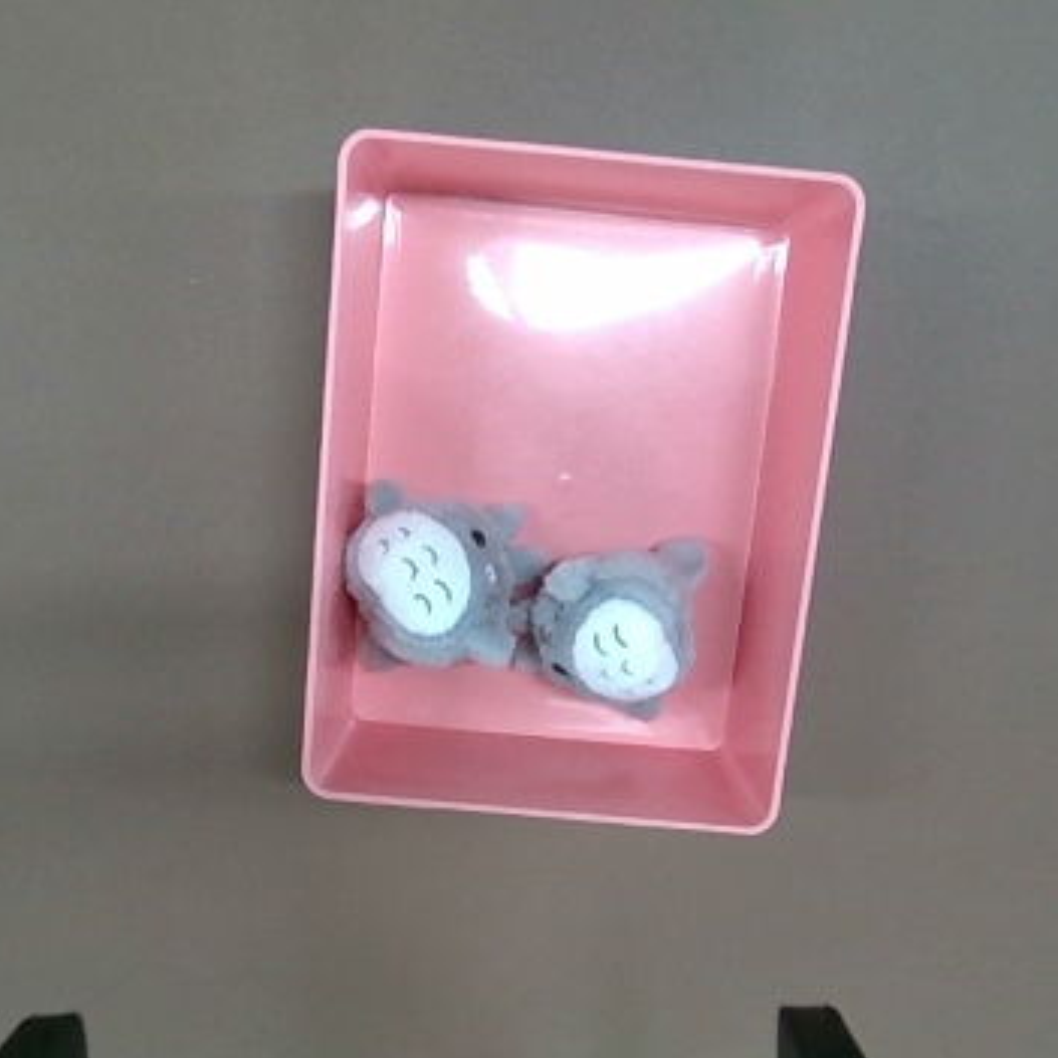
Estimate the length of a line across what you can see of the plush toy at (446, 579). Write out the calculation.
Physical size ≈ 8.6 cm
Endpoints: (446, 501), (446, 664)
Apparent size = 664 - 501 = 163 px
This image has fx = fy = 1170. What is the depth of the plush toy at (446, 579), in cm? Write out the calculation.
Distance = focal length · physical size / apparent size = 1170 · 8.6 / 163 = 61.7 cm
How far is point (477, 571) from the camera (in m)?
0.603
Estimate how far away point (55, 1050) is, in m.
0.139
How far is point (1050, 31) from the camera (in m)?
0.600
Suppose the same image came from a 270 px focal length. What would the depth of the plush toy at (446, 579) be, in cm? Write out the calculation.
Distance = focal length · physical size / apparent size = 270 · 8.6 / 163 = 14.2 cm
